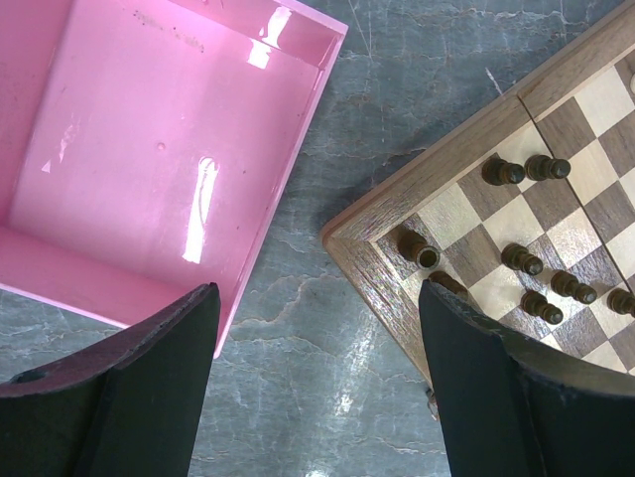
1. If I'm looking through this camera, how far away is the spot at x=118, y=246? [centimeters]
~26.4 centimetres
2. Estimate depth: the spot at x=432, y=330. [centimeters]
~13.1 centimetres
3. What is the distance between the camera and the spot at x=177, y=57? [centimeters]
~24.8 centimetres
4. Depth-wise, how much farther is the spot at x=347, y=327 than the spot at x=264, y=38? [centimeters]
~4.9 centimetres
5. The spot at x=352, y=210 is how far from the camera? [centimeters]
~25.8 centimetres
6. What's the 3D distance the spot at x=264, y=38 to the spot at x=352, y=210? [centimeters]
~11.0 centimetres
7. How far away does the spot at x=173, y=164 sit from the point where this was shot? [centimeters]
~25.9 centimetres
